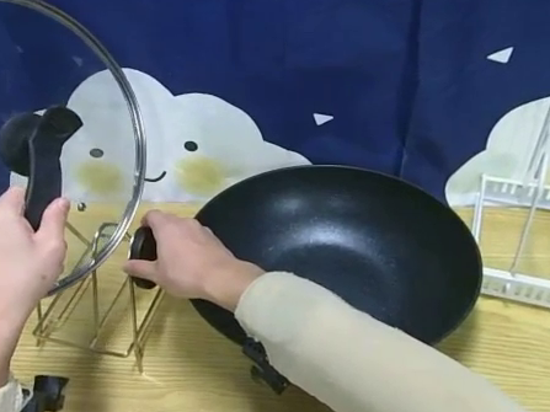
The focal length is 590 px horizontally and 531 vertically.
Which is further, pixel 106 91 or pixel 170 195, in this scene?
pixel 170 195

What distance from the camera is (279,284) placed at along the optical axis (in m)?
0.444

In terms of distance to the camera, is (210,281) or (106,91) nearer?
(210,281)

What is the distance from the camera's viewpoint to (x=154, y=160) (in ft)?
2.607

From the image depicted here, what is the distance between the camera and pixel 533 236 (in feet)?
2.512

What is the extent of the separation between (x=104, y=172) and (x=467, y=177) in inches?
18.69

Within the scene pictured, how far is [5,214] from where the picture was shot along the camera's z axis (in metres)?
0.386

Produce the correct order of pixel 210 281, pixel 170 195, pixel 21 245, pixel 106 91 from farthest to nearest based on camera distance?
pixel 170 195, pixel 106 91, pixel 210 281, pixel 21 245

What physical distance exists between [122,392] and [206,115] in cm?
37.4

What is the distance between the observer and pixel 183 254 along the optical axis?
0.507 meters

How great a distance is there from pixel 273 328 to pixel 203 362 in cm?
23.4

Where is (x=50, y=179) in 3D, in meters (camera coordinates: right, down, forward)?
(-0.179, -0.023, 0.452)

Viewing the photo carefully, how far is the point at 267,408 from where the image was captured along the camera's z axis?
586mm

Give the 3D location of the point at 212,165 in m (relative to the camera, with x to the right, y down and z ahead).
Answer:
(-0.086, -0.062, 0.802)

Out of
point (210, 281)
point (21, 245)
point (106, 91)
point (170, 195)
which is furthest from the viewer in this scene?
point (170, 195)

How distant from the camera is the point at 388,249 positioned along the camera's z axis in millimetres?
716

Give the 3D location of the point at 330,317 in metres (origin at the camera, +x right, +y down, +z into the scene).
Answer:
(0.037, 0.085, 0.423)

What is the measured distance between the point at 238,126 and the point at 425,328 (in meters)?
0.341

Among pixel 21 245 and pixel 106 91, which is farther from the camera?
pixel 106 91

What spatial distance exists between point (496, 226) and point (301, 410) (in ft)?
1.166

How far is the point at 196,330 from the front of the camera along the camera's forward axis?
662 mm

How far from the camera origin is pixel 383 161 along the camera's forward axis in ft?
2.533

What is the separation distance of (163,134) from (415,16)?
0.342 metres
